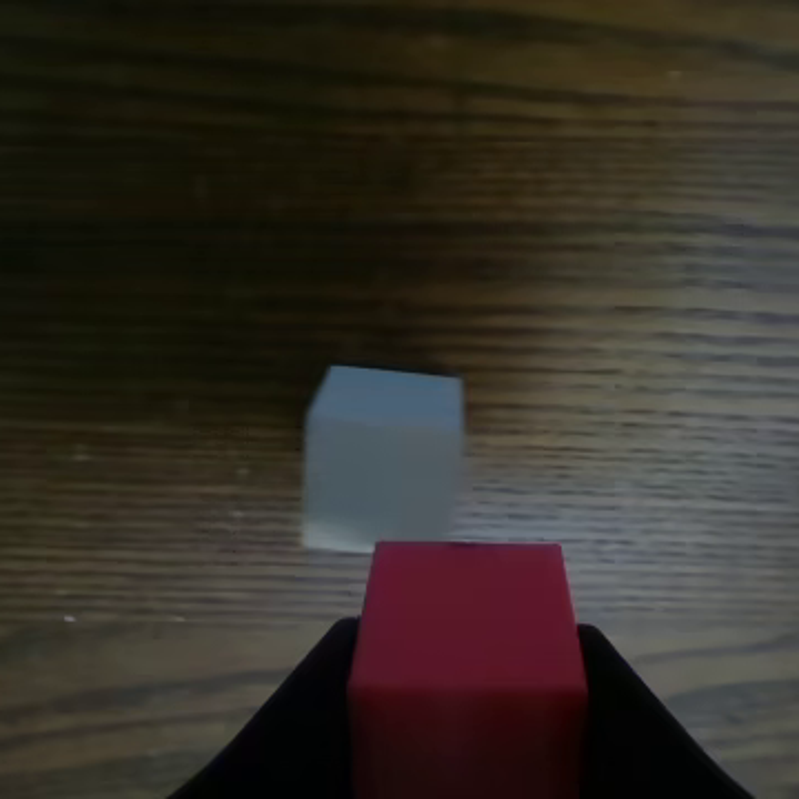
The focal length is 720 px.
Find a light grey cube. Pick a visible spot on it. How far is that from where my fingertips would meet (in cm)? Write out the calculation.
Where the fingertips would meet: at (458, 667), depth ≈ 9.6 cm
Light grey cube: at (387, 413), depth ≈ 12.7 cm
Forward = object depth − fingertip depth = 12.7 − 9.6 = 3.1 cm
Right of the fingertips ≈ -1.2 cm
Down from the fingertips ≈ -3.4 cm
Total distance = √(forward² + right² + down²) = √(3.1² + (-1.2)² + (-3.4)²) = 4.8 cm
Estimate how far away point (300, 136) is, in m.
0.129
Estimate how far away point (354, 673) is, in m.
0.080
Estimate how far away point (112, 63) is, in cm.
12.4
